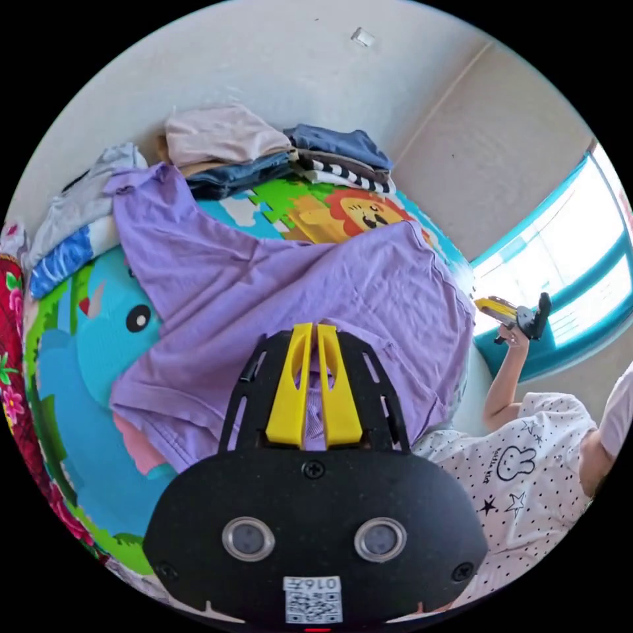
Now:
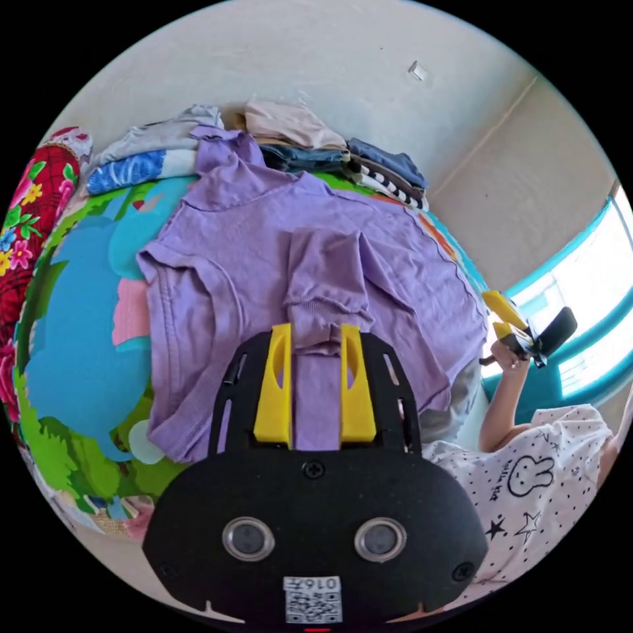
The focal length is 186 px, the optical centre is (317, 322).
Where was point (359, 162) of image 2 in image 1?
[310, 157]
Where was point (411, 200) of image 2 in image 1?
[376, 185]
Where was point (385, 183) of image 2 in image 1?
[344, 175]
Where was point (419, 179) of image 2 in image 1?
[381, 159]
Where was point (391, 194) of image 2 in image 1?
[352, 184]
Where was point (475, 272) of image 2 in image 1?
[453, 251]
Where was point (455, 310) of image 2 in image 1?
[437, 316]
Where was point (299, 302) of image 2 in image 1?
hidden
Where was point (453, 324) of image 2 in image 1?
[436, 335]
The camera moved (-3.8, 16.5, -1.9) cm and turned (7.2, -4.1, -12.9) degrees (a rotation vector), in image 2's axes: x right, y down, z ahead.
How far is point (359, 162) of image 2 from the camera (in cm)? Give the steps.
In image 1: (310, 157)
Lens distortion: too large to triangulate
Depth ≈ 61.5 cm
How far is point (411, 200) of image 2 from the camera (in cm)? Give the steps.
In image 1: (376, 185)
Lens distortion: too large to triangulate
Depth ≈ 75.7 cm
